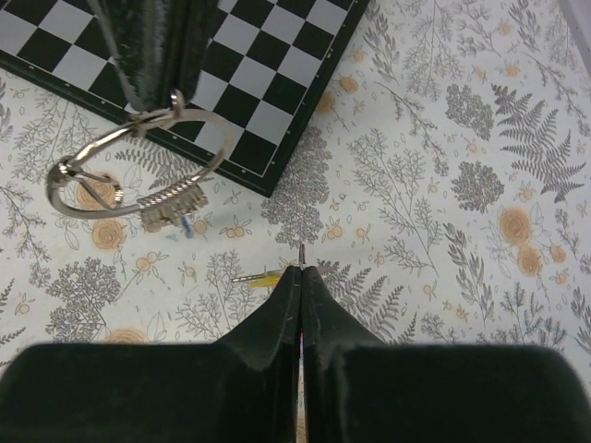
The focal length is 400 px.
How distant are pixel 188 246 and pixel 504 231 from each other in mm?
331

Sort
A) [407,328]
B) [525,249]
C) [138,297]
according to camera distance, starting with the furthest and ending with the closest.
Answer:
1. [525,249]
2. [407,328]
3. [138,297]

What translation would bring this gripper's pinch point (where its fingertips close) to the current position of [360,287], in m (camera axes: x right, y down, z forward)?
(0.061, 0.045, 0.240)

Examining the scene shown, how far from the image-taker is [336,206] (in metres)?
0.404

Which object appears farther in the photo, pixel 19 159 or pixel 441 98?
pixel 441 98

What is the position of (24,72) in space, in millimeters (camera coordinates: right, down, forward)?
(-246, -135, 366)

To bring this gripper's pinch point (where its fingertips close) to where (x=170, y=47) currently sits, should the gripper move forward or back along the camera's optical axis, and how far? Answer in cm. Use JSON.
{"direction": "back", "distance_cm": 4.0}

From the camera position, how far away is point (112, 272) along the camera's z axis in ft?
1.178

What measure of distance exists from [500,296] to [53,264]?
1.421 ft

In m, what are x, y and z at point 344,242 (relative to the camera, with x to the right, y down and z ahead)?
(0.049, 0.021, 0.397)

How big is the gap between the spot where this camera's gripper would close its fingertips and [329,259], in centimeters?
24.4

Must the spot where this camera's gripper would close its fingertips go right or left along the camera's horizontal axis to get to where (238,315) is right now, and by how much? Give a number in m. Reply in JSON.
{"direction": "left", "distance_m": 0.054}

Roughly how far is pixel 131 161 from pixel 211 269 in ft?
0.426

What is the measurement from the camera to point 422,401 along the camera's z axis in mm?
30

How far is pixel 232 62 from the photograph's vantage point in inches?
15.71

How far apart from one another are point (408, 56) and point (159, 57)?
1.354 ft

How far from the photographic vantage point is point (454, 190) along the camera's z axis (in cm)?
42.8

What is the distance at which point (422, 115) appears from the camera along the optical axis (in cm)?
44.3

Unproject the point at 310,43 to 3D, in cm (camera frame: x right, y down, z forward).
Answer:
(1.6, -18.5, 41.8)

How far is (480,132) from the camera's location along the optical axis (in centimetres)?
45.0

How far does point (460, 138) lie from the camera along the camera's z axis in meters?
0.444

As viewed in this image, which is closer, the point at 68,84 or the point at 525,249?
the point at 68,84

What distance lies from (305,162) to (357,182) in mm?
58

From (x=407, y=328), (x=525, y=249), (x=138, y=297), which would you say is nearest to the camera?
(x=138, y=297)

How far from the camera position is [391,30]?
0.462 metres

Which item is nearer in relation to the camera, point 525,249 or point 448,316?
point 448,316

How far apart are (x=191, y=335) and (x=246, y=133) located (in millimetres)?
194
